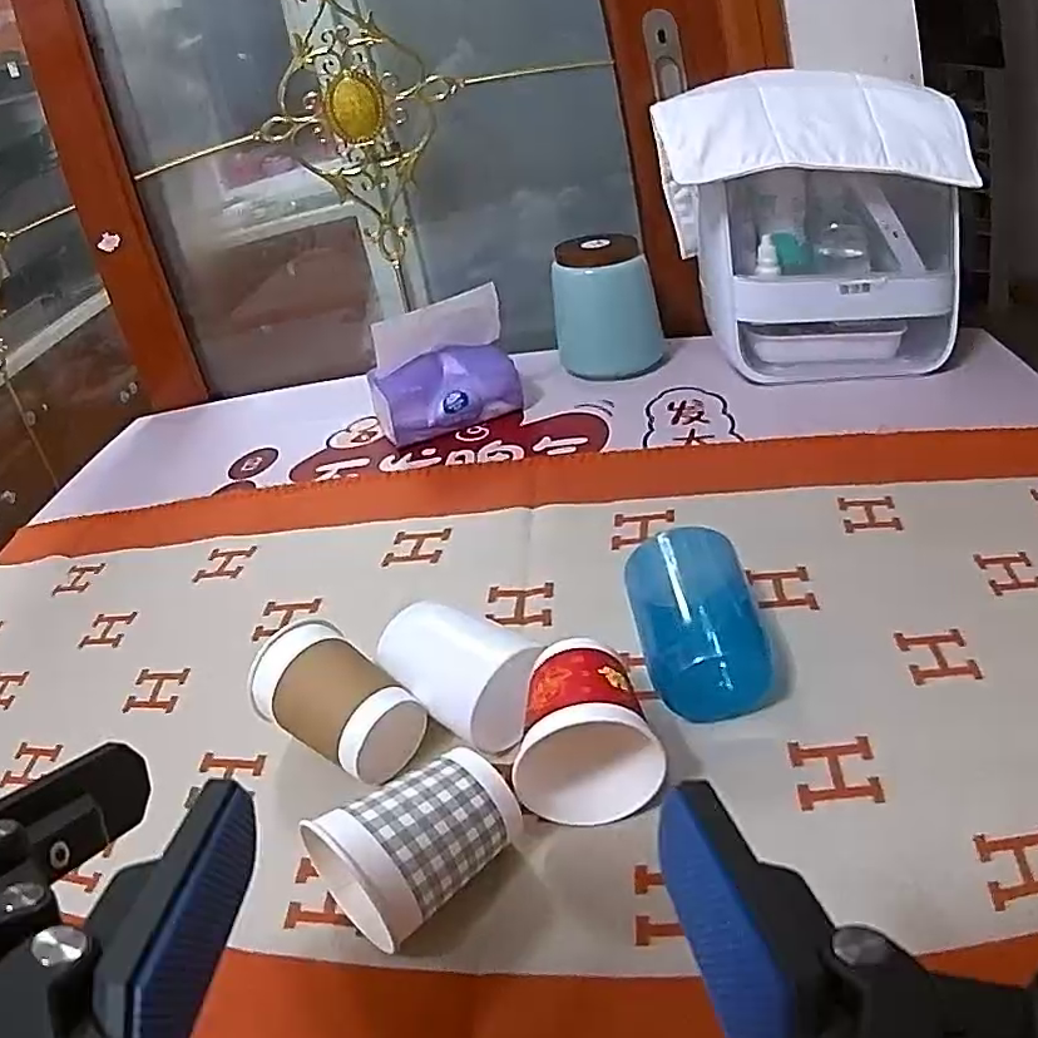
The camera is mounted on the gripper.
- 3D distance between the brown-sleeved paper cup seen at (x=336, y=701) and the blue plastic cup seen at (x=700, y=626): 19.3 centimetres.
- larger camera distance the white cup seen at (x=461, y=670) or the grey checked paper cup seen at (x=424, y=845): The white cup.
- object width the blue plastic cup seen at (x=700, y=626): 6.6 centimetres.
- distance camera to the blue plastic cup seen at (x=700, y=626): 38.2 centimetres.
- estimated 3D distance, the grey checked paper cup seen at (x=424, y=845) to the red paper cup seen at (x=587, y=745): 9.1 centimetres.
